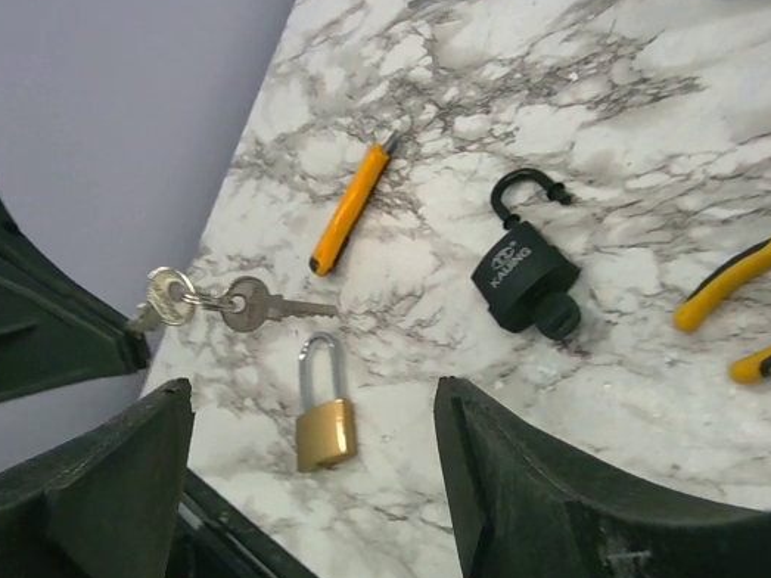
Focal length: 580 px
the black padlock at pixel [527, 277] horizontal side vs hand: right
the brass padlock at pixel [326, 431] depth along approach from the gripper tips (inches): 5.5
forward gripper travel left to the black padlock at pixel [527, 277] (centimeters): 15.8
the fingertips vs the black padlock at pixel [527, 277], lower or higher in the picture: lower
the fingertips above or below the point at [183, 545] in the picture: above
